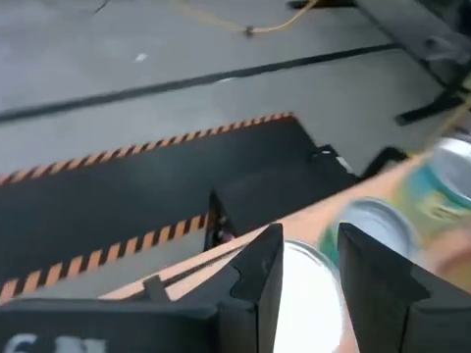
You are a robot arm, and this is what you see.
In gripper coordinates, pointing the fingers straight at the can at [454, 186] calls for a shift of 5.0 in to the right and 1.4 in down.
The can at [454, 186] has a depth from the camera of 9.8 in.
